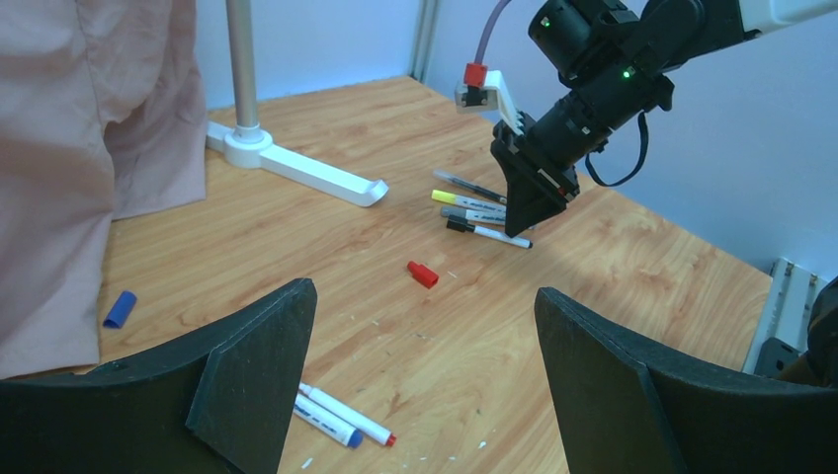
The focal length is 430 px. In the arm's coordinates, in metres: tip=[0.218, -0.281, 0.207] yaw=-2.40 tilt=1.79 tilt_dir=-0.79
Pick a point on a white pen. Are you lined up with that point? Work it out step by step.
White pen: at (377, 432)
Going straight down, the gripper lands: below the image
Gap right in the image: about -0.002 m
Gap up in the image: about 0.049 m
Image right, in the arm's axes = (cos(yaw), sin(yaw)) = (cos(-2.40), sin(-2.40)) = (-0.737, -0.675)
Image up, in the arm's axes = (-sin(yaw), cos(yaw)) = (0.675, -0.737)
Move = gap right * image right + gap up * image up = -0.002 * (-0.737, -0.675) + 0.049 * (0.675, -0.737) = (0.035, -0.035) m
Goal = tip + move = (0.218, -0.281) + (0.035, -0.035) = (0.253, -0.316) m
Length of the move = sqrt(0.035^2 + (-0.035)^2) = 0.049 m
Lined up (within 0.02 m)? 0.049 >= 0.02, so no
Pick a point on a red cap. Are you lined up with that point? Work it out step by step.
Red cap: at (426, 276)
Going straight down, the gripper lands: below the image
Gap right in the image: about 0.028 m
Gap up in the image: about 0.209 m
Image right, in the arm's axes = (cos(yaw), sin(yaw)) = (cos(-2.40), sin(-2.40)) = (-0.737, -0.675)
Image up, in the arm's axes = (-sin(yaw), cos(yaw)) = (0.675, -0.737)
Move = gap right * image right + gap up * image up = 0.028 * (-0.737, -0.675) + 0.209 * (0.675, -0.737) = (0.120, -0.173) m
Goal = tip + move = (0.218, -0.281) + (0.120, -0.173) = (0.338, -0.454) m
Length of the move = sqrt(0.120^2 + (-0.173)^2) = 0.211 m
Lined up (within 0.02 m)? 0.211 >= 0.02, so no
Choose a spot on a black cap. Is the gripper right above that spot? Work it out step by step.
Black cap: at (458, 224)
Going straight down, the gripper lands: below the image
Gap right in the image: about 0.064 m
Gap up in the image: about 0.305 m
Image right, in the arm's axes = (cos(yaw), sin(yaw)) = (cos(-2.40), sin(-2.40)) = (-0.737, -0.675)
Image up, in the arm's axes = (-sin(yaw), cos(yaw)) = (0.675, -0.737)
Move = gap right * image right + gap up * image up = 0.064 * (-0.737, -0.675) + 0.305 * (0.675, -0.737) = (0.159, -0.268) m
Goal = tip + move = (0.218, -0.281) + (0.159, -0.268) = (0.377, -0.549) m
Length of the move = sqrt(0.159^2 + (-0.268)^2) = 0.312 m
Lined up (within 0.02 m)? 0.312 >= 0.02, so no
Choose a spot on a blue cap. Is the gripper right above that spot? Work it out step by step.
Blue cap: at (118, 315)
Going straight down, the gripper lands: below the image
Gap right in the image: about -0.213 m
Gap up in the image: about 0.115 m
Image right, in the arm's axes = (cos(yaw), sin(yaw)) = (cos(-2.40), sin(-2.40)) = (-0.737, -0.675)
Image up, in the arm's axes = (-sin(yaw), cos(yaw)) = (0.675, -0.737)
Move = gap right * image right + gap up * image up = -0.213 * (-0.737, -0.675) + 0.115 * (0.675, -0.737) = (0.235, 0.059) m
Goal = tip + move = (0.218, -0.281) + (0.235, 0.059) = (0.453, -0.222) m
Length of the move = sqrt(0.235^2 + 0.059^2) = 0.242 m
Lined up (within 0.02 m)? 0.242 >= 0.02, so no
